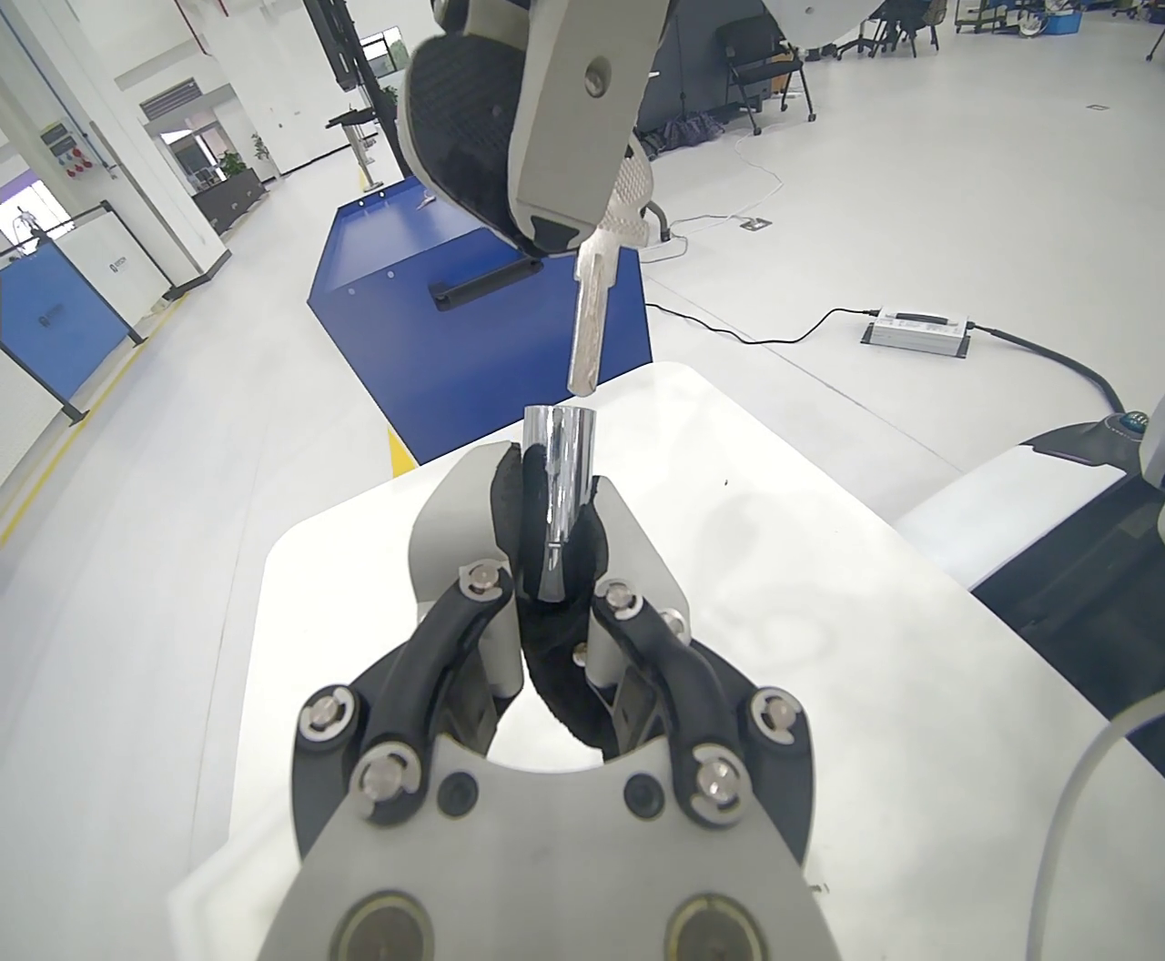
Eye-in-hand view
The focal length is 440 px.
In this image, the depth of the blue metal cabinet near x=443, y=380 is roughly 597 mm.
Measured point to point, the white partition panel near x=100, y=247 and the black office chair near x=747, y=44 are 6039 mm apart.
